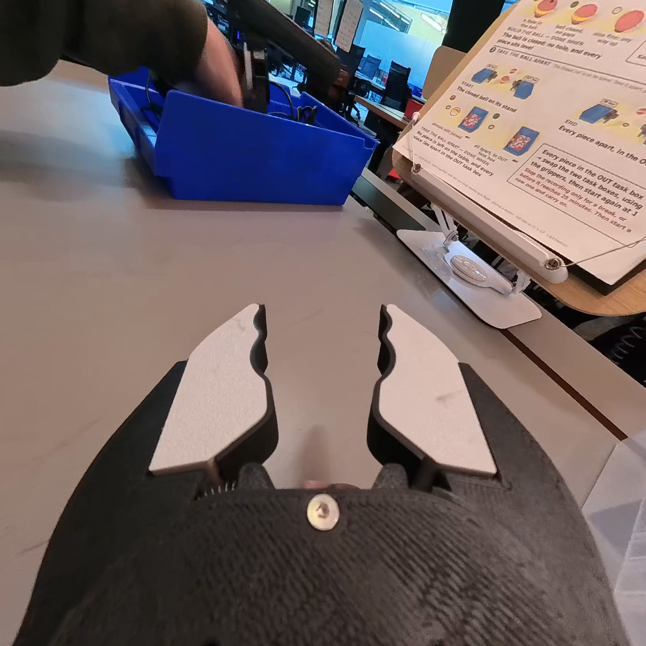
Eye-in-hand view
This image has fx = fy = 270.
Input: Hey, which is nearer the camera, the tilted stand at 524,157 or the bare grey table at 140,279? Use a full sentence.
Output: Comparing the tilted stand at 524,157 and the bare grey table at 140,279, the smaller distance from the camera belongs to the bare grey table.
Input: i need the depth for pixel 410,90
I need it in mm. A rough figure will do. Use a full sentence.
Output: Pixel 410,90 sits 3523 mm from the camera.
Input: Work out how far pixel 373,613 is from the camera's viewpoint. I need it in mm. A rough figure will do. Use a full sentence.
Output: From the viewpoint of this photo, pixel 373,613 is 39 mm away.
